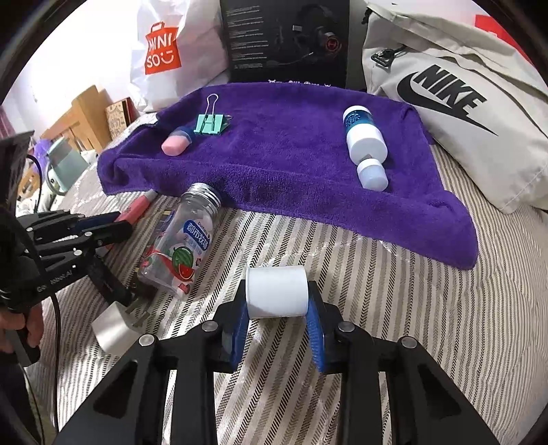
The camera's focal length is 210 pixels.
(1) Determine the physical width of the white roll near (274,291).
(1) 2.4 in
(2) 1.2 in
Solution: (2) 1.2 in
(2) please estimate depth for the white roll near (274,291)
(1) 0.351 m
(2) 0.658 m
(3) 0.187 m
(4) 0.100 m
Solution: (4) 0.100 m
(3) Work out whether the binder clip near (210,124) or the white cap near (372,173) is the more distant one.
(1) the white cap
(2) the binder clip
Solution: (2) the binder clip
